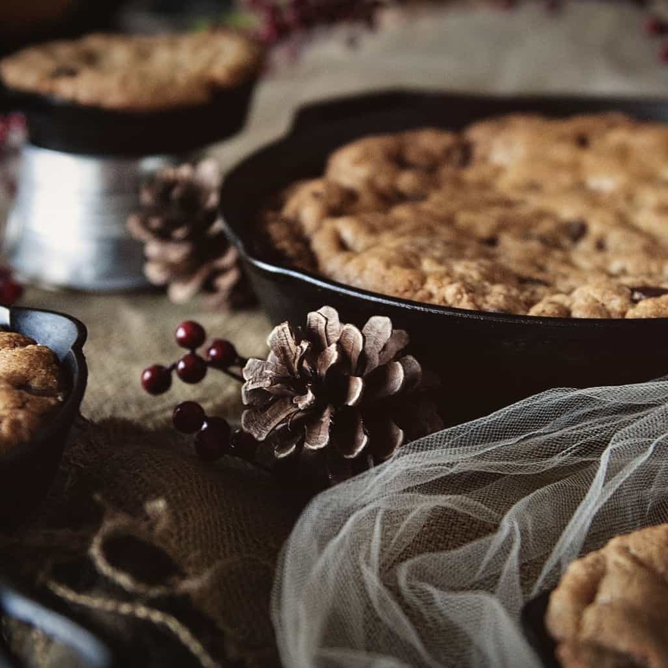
How wide does the small pine cone at pixel (335, 394) measure?

57 mm or so.

